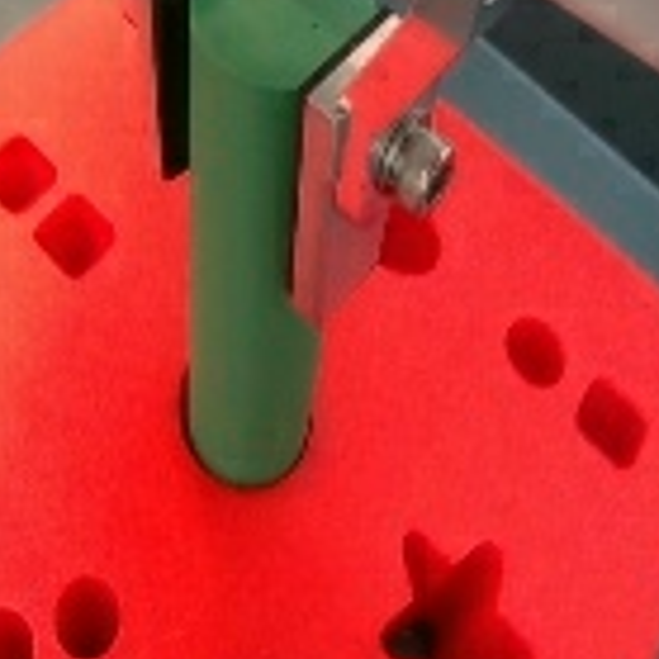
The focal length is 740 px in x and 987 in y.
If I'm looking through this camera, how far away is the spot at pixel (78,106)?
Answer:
0.224 meters
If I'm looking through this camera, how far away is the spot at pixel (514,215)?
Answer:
0.246 meters
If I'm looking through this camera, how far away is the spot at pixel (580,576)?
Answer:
0.198 meters
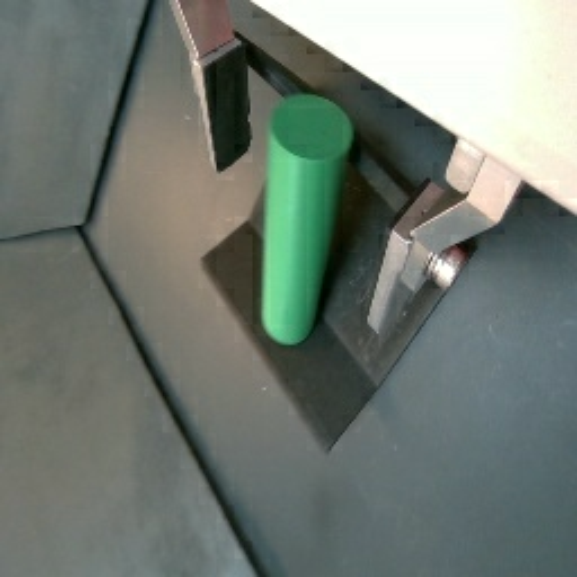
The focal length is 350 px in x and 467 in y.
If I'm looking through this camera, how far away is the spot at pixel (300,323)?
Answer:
0.192 meters
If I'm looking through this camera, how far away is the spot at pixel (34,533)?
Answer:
0.271 meters
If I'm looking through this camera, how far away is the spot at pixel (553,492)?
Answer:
0.164 meters
